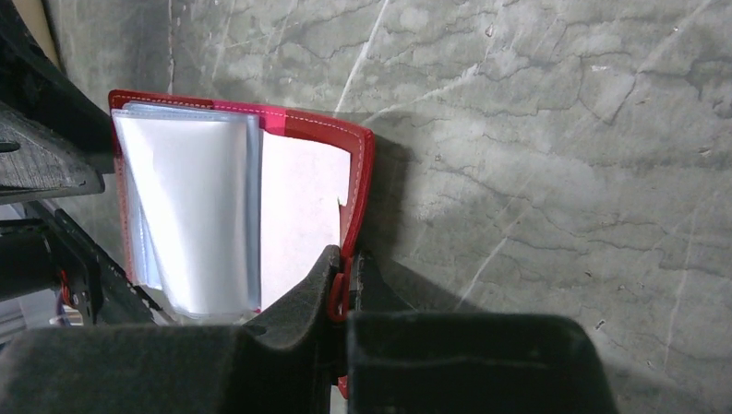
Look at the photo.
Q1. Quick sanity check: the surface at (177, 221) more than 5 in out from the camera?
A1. yes

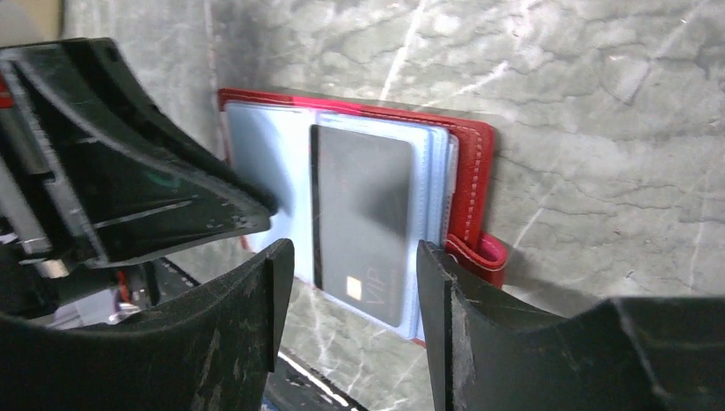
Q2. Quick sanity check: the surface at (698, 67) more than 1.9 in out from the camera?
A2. yes

